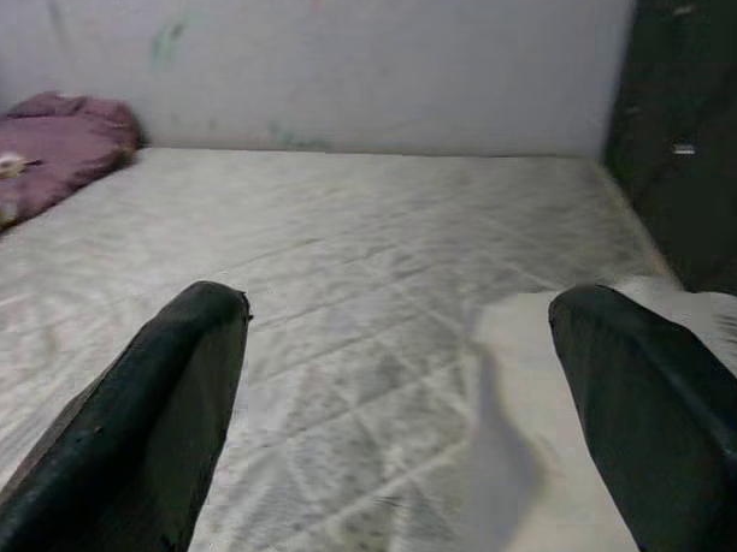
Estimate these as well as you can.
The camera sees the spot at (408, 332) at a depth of sixty-six centimetres.
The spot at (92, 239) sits ninety-three centimetres from the camera.
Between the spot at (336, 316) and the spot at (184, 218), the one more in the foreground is the spot at (336, 316).
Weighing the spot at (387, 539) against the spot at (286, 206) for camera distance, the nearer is the spot at (387, 539).
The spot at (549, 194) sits one hundred centimetres from the camera.
